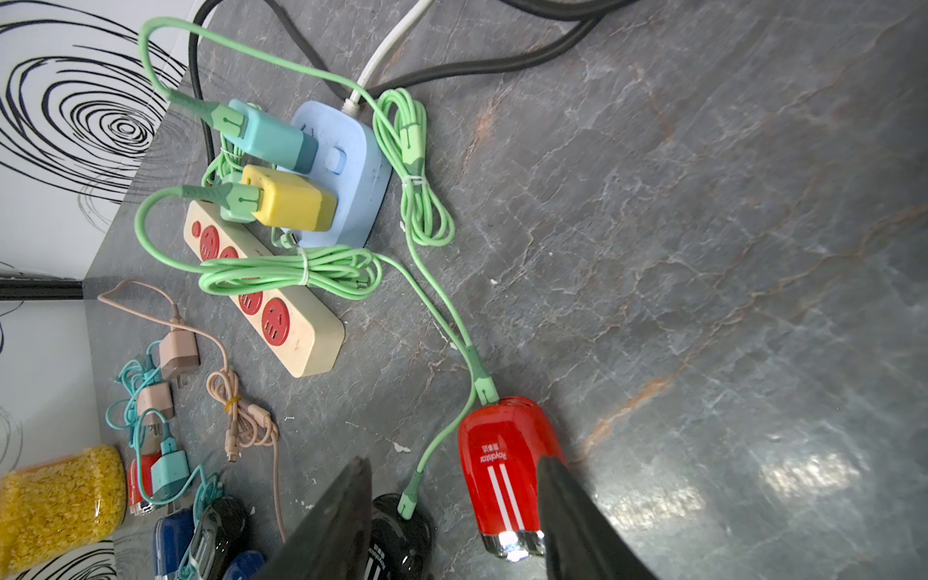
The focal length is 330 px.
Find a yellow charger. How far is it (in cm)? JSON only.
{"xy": [297, 206], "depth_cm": 20.6}
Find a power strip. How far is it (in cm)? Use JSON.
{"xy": [295, 323], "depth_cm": 25.7}
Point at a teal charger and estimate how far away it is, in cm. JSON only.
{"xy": [275, 141], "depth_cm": 21.8}
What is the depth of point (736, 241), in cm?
14.2
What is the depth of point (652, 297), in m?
0.157
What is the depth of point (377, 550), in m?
0.204
